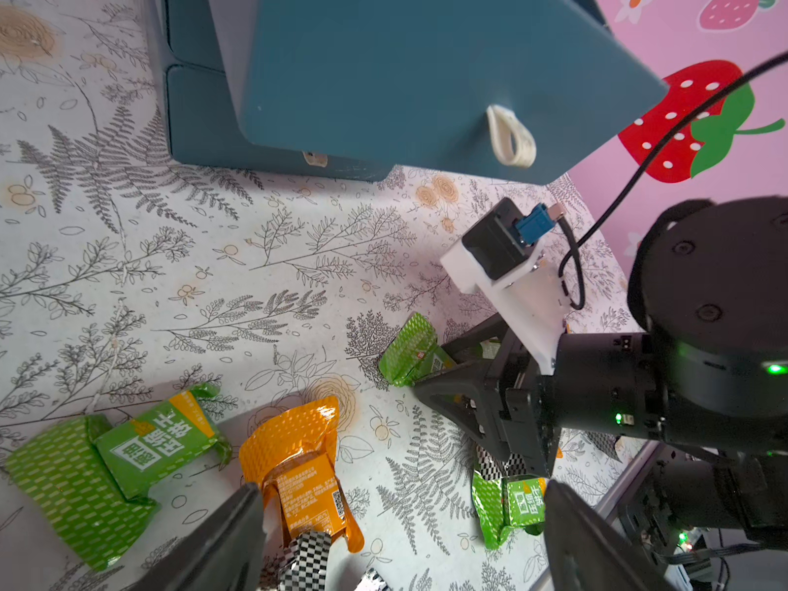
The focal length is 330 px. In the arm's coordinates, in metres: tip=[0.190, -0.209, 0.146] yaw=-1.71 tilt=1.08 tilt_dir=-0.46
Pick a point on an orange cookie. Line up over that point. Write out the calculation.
Orange cookie: at (302, 461)
Spot straight below the gripper: (303, 502)
Error right in the picture: about -0.003 m
Error up in the picture: about 0.020 m
Picture right, in the arm's axes = (cos(yaw), sin(yaw)) = (cos(-1.71), sin(-1.71)) = (-0.139, -0.990)
Picture up, in the arm's axes = (-sin(yaw), cos(yaw)) = (0.990, -0.139)
Move = error right * picture right + error up * picture up = -0.003 * (-0.139, -0.990) + 0.020 * (0.990, -0.139) = (0.020, 0.000) m
Goal = tip + move = (0.190, -0.209) + (0.020, 0.000) = (0.210, -0.209) m
Length of the move = sqrt(0.020^2 + 0.000^2) = 0.02000 m
Lined up to begin with (within 0.02 m)? 0.02000 >= 0.02, so no
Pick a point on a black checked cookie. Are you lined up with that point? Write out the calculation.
Black checked cookie: at (307, 557)
Spot straight below the gripper: (303, 502)
Error right in the picture: about 0.004 m
Error up in the picture: about -0.023 m
Picture right, in the arm's axes = (cos(yaw), sin(yaw)) = (cos(-1.71), sin(-1.71)) = (-0.139, -0.990)
Picture up, in the arm's axes = (-sin(yaw), cos(yaw)) = (0.990, -0.139)
Move = error right * picture right + error up * picture up = 0.004 * (-0.139, -0.990) + (-0.023) * (0.990, -0.139) = (-0.023, -0.001) m
Goal = tip + move = (0.190, -0.209) + (-0.023, -0.001) = (0.167, -0.210) m
Length of the move = sqrt((-0.023)^2 + (-0.001)^2) = 0.023 m
Lined up (within 0.02 m)? 0.023 >= 0.02, so no
